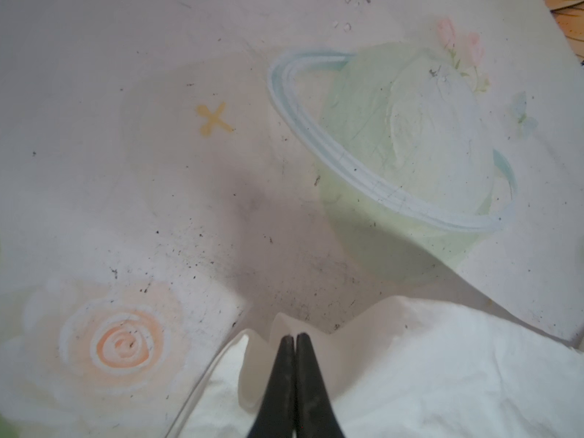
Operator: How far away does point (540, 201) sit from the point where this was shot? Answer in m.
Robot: 0.270 meters.
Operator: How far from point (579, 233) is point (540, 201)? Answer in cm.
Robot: 8.8 centimeters.
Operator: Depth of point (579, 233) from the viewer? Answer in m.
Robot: 0.297 meters.
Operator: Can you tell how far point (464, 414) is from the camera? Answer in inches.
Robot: 8.3 inches.
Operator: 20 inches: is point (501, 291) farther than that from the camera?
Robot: No.
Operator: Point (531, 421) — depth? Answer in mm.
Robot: 235 millimeters.
